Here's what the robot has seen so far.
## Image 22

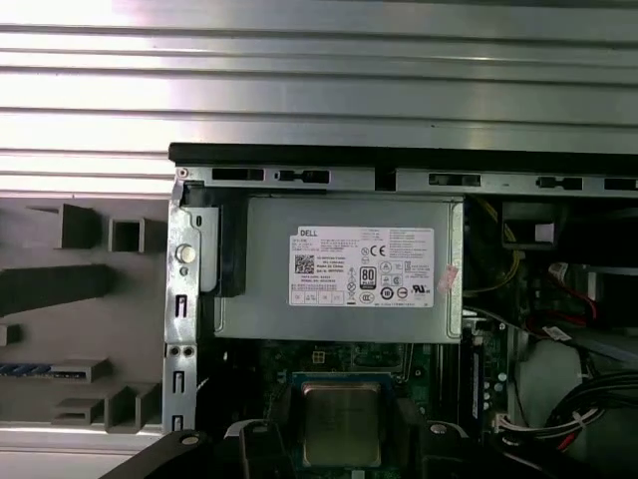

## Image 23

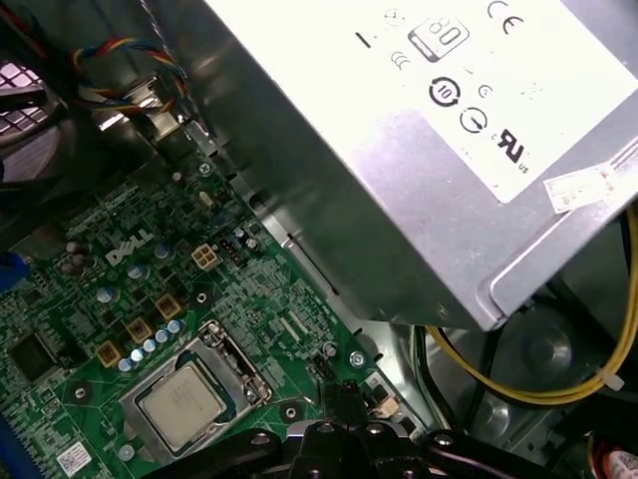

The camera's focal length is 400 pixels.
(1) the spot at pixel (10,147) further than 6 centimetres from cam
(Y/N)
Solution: Y
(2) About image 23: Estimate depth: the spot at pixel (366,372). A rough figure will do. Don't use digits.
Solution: twenty-one centimetres
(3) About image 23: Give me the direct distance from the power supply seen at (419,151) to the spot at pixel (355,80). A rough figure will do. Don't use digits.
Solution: two centimetres
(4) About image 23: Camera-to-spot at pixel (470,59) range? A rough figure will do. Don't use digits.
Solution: eight centimetres
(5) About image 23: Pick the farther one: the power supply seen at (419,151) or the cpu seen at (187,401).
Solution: the cpu
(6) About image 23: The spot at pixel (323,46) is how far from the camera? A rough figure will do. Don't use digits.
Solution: eight centimetres
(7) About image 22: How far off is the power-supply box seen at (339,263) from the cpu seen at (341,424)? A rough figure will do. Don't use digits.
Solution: nine centimetres
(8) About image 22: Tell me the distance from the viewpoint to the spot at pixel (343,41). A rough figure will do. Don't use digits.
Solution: thirty-eight centimetres
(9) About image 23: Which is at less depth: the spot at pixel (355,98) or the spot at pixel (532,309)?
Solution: the spot at pixel (355,98)
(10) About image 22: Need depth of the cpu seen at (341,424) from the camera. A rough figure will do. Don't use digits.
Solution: fifteen centimetres
